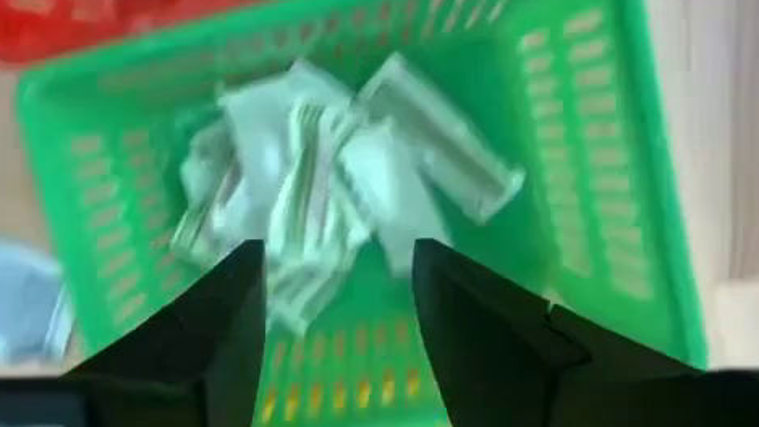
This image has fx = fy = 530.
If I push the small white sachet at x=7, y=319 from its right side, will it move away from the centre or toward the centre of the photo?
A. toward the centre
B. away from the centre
B
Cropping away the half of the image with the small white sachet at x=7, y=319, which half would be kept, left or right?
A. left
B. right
B
